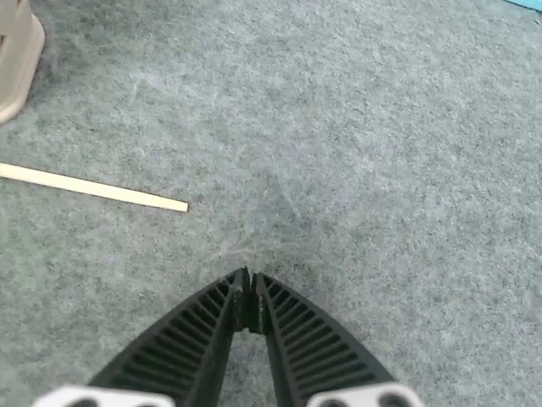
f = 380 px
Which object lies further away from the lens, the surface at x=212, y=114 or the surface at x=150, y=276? the surface at x=212, y=114
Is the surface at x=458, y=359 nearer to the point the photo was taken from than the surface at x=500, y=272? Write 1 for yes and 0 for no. 1
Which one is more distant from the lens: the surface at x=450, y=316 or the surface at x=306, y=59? the surface at x=306, y=59
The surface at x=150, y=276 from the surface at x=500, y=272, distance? 0.218 m
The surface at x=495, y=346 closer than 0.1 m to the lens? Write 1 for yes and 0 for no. 0
